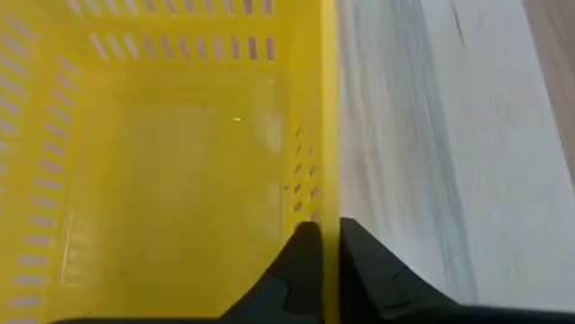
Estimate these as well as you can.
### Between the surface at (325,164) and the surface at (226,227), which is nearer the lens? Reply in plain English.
The surface at (325,164), I think.

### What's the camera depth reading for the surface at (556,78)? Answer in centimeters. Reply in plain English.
16 cm from the camera.

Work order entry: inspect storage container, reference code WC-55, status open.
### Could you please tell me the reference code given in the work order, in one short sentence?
The reference code is WC-55.

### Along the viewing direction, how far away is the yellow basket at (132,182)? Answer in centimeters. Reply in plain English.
Roughly 17 cm.

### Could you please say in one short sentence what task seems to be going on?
The gripper seems to be at the rim of the basket, perhaps to grasp or move it.

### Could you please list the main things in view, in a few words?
Yellow basket, wood-grain surface, dark gripper fingers.

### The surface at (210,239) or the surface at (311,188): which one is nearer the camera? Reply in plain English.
Looks like the surface at (311,188).

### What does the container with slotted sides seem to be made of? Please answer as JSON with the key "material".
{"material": "plastic"}

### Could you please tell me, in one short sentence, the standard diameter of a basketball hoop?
A standard basketball hoop is 18 inches (about 46 cm) in diameter.

